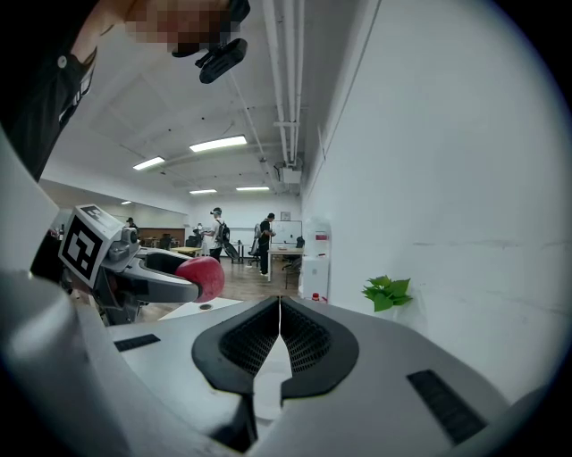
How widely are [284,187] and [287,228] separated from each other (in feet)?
4.76

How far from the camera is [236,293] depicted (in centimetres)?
228.0

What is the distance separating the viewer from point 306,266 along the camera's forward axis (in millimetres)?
1420

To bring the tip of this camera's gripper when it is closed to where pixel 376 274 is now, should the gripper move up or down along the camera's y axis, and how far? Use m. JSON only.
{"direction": "down", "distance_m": 0.169}

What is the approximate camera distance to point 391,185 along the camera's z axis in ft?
1.56

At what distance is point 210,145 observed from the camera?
6.879 ft

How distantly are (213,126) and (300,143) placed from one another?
6.778ft

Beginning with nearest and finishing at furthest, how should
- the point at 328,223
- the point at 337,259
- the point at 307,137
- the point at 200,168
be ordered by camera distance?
the point at 337,259 → the point at 328,223 → the point at 307,137 → the point at 200,168

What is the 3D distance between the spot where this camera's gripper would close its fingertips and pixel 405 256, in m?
0.54

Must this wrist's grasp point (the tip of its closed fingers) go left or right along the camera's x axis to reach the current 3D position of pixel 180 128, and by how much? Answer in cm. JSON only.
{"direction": "left", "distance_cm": 238.2}

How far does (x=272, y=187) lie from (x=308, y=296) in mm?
4128

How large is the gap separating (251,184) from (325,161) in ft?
11.97

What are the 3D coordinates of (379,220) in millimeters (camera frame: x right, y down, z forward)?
(458, -48, 581)

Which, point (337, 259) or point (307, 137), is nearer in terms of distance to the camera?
point (337, 259)

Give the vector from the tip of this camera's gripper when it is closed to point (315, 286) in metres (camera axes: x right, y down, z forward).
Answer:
(0.328, 0.560, 1.282)

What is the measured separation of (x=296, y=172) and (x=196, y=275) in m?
3.59

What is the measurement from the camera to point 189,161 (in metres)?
3.29

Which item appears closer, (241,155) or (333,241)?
(333,241)

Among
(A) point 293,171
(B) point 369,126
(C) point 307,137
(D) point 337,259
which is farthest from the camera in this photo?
(A) point 293,171

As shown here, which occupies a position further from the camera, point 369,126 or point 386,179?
point 369,126

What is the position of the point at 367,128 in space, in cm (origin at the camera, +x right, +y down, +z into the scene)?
(47.2, -58.1, 59.7)

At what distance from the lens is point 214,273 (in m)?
0.17

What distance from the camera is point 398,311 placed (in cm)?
38.2

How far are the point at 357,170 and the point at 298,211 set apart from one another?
3953 millimetres

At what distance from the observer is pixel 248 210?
188.07 inches

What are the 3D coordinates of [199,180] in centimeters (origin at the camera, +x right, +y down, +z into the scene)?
(-328.6, -188.6, 450.3)

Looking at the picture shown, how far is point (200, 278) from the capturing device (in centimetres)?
15.0
